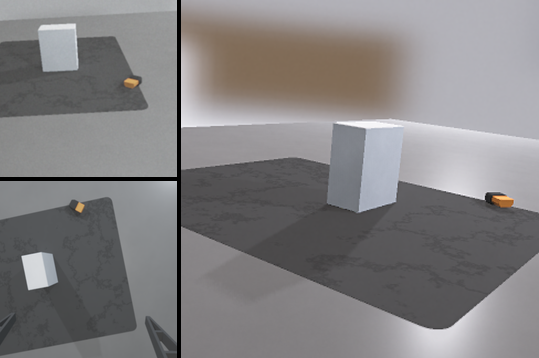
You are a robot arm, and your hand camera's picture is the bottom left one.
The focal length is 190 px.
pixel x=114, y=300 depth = 47.3 cm
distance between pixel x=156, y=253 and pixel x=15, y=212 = 35.8 cm
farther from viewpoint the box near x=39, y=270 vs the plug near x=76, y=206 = the plug
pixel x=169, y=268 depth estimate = 46.1 cm
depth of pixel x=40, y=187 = 47.7 cm
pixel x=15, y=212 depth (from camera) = 48.4 cm
